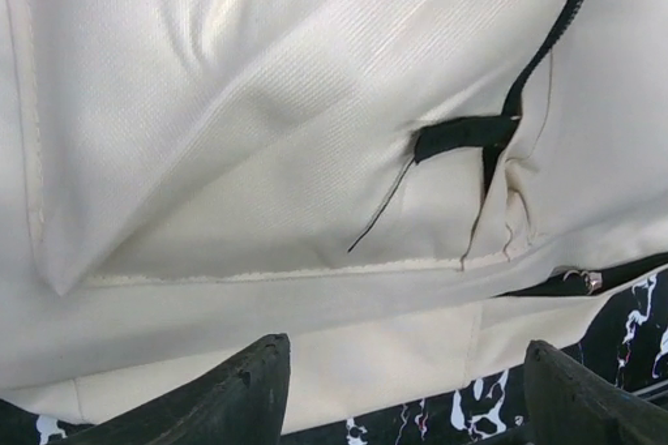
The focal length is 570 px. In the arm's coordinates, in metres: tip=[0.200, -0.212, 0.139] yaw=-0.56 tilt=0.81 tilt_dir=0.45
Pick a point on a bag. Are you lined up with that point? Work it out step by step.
Bag: at (335, 155)
Where the gripper would land if lowered vertically: (315, 298)
Gap right in the picture: about -0.006 m (measured in the arm's xy plane; from this camera angle, the point appears right of the landing spot)
Gap up in the picture: about 0.051 m
Picture right, in the arm's axes = (cos(yaw), sin(yaw)) = (cos(-0.56), sin(-0.56)) = (0.847, -0.531)
Picture up, in the arm's axes = (-sin(yaw), cos(yaw)) = (0.531, 0.847)
Move = gap right * picture right + gap up * picture up = -0.006 * (0.847, -0.531) + 0.051 * (0.531, 0.847) = (0.022, 0.046) m
Goal = tip + move = (0.200, -0.212) + (0.022, 0.046) = (0.222, -0.166) m
Length of the move = sqrt(0.022^2 + 0.046^2) = 0.051 m
Lined up (within 0.02 m)? 0.051 >= 0.02, so no
